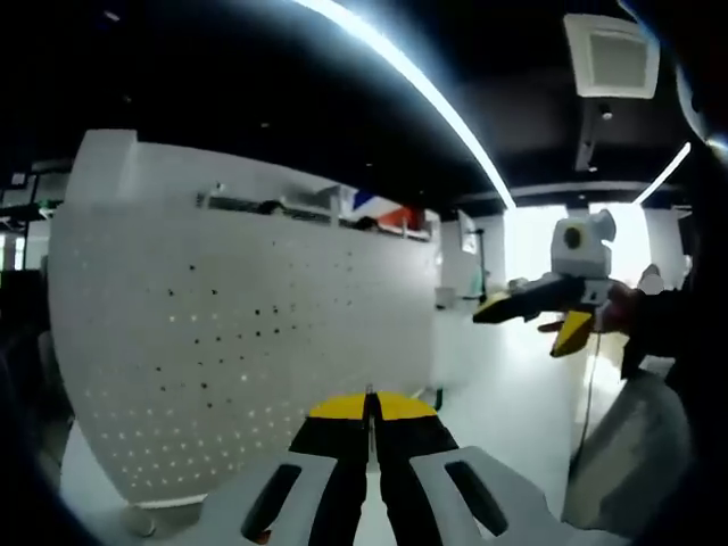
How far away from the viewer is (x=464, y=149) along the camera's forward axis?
3090mm

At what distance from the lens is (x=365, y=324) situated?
15.82 inches

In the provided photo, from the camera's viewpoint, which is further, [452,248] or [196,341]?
[452,248]

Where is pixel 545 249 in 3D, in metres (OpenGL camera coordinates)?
(3.816, 0.617, -4.158)

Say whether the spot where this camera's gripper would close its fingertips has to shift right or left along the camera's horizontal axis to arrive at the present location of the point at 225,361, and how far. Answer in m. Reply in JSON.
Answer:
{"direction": "left", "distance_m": 0.157}

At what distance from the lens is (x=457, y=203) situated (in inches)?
202.26

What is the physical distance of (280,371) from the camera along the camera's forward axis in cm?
28.1

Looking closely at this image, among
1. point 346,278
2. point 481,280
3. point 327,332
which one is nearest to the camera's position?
point 327,332

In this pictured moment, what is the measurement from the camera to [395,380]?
0.471 m

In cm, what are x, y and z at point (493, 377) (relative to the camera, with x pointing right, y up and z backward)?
(36.2, -28.5, -59.2)

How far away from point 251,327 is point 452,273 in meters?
5.089

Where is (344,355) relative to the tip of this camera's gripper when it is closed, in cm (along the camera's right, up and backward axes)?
(-3.5, -7.0, -24.1)

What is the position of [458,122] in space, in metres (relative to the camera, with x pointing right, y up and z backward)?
(0.923, 1.579, -1.953)

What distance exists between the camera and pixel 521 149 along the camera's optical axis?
2802mm

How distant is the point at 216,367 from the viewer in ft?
0.715

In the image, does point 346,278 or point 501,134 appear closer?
point 346,278

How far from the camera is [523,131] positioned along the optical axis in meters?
2.373

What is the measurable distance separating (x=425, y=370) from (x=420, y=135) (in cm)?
315.7

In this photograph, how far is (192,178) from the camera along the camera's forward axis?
1.982m

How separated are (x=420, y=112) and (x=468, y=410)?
297.4 cm

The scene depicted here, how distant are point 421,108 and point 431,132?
0.507 metres

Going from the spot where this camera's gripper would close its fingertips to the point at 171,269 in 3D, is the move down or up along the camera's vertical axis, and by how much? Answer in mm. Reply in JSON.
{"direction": "up", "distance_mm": 60}

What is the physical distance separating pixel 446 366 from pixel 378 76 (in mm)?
2505

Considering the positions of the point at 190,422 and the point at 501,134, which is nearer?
the point at 190,422

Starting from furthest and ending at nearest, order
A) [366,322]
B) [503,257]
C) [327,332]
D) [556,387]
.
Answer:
[503,257] > [556,387] > [366,322] > [327,332]

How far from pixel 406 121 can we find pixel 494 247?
11.848 feet

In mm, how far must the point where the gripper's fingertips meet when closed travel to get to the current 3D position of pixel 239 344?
187
